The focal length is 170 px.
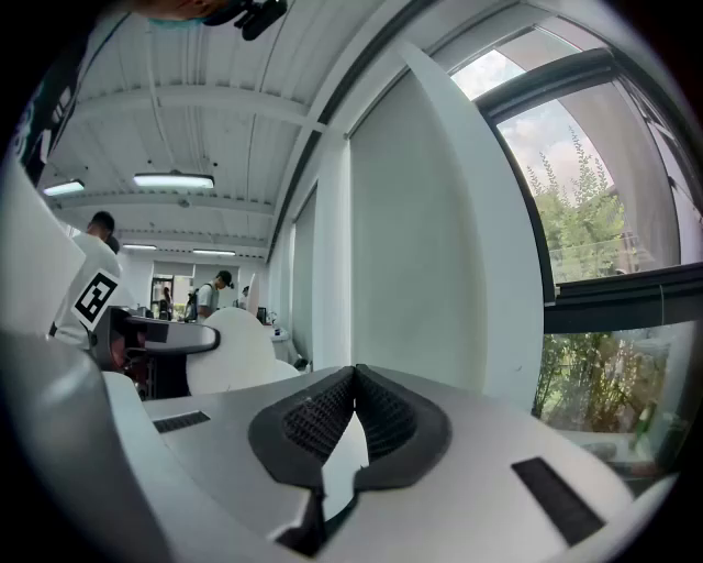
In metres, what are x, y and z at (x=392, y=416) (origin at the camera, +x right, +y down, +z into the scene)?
(0.019, 0.063, 0.065)

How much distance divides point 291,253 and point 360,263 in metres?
1.964

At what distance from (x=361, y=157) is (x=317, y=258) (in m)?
0.756

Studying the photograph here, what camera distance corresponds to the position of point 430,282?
1.814ft

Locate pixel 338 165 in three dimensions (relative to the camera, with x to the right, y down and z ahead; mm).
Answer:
(-101, -902, 1111)

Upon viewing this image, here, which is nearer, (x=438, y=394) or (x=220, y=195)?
(x=438, y=394)

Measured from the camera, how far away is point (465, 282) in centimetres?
44.0

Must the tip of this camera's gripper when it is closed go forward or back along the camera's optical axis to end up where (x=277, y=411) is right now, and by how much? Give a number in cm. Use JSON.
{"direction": "back", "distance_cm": 5.5}

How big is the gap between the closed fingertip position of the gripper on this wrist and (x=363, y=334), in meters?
0.822

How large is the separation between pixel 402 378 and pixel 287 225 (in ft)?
9.681

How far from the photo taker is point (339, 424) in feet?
0.269

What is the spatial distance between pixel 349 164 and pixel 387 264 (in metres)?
0.921

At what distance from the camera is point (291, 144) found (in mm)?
1470

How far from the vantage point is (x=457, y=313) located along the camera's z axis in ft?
1.505

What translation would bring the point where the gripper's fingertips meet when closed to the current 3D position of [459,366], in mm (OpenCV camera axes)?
(343, 207, 328)

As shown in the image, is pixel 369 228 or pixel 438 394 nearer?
pixel 438 394

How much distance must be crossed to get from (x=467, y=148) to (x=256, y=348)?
521mm

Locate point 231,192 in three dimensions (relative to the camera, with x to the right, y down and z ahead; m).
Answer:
(-1.947, -1.457, 2.131)

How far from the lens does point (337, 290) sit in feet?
3.282

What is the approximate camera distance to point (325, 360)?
0.940 metres

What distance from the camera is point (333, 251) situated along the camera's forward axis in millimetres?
1019

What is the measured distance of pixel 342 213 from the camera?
1.073 m

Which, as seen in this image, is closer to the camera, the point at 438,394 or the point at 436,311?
the point at 438,394

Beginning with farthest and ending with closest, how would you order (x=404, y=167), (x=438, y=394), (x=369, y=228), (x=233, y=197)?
(x=233, y=197)
(x=369, y=228)
(x=404, y=167)
(x=438, y=394)

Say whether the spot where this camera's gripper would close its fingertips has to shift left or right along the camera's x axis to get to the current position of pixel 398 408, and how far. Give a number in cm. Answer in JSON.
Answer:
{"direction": "right", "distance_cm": 2.8}

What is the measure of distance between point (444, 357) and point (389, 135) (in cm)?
109.5

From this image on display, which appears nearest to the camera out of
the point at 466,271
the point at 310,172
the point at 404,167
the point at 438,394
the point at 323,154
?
the point at 438,394
